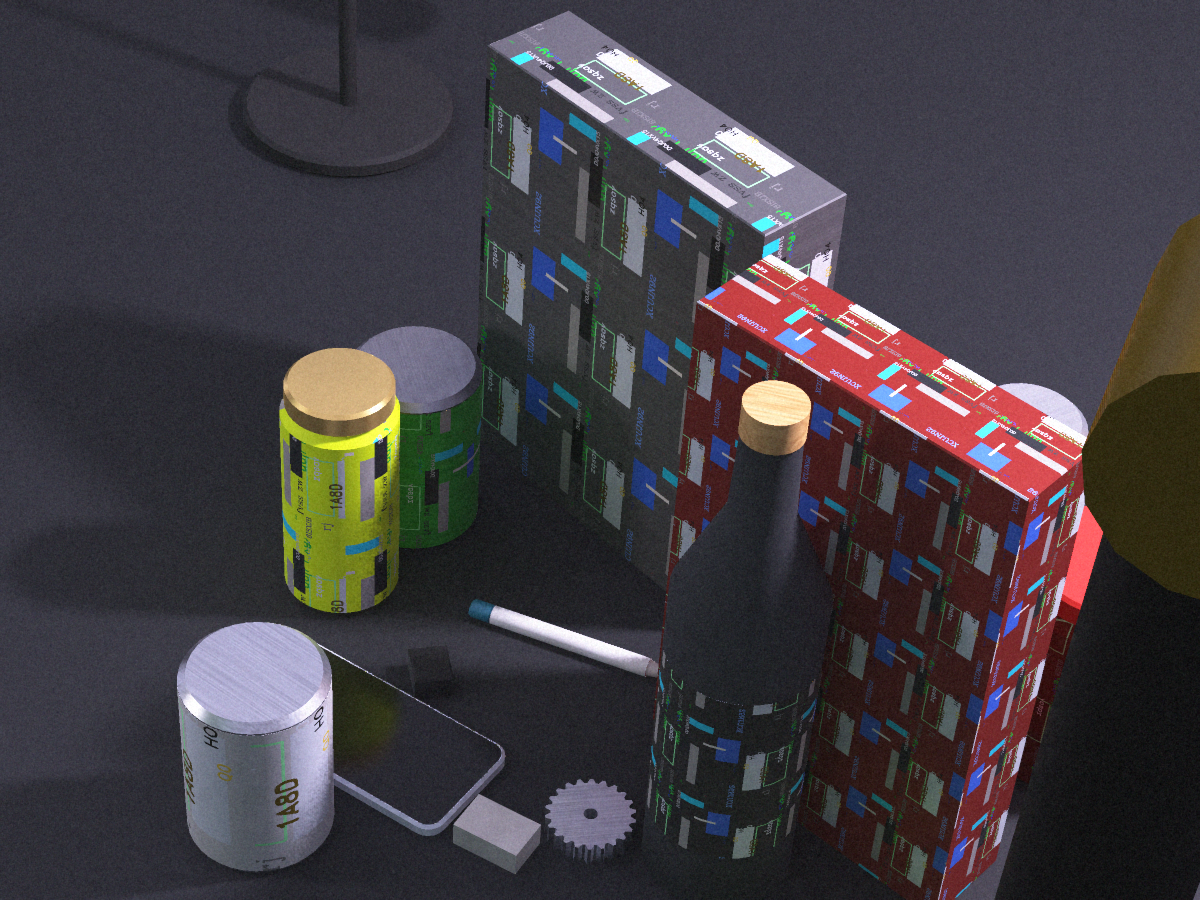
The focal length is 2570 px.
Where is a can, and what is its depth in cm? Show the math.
Position in the image: (434, 431)
Opposite edges: (412, 326), (458, 536)
Apparent size = √((458 − 412)² + (536 − 326)²) = 215 px
Real size ≈ 12.3 cm
Depth = focal length × real size / apparent size = 2570 × 12.3 / 215 = 147.0 cm
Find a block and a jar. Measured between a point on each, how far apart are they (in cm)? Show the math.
Block: pixel (496, 833), depth ≈ 129.4 cm
Jar: pixel (340, 480), depth ≈ 134.9 cm
Difference in the image plane ≈ 19.6 cm
Depth difference = 134.9 − 129.4 = 5.5 cm
Straight-line distance = √(difference in the image plane² + depth difference²) = √(19.6² + 5.5²) = 20.4 cm
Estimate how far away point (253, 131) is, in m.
1.741
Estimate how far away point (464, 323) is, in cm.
161.9
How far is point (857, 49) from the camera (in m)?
1.882
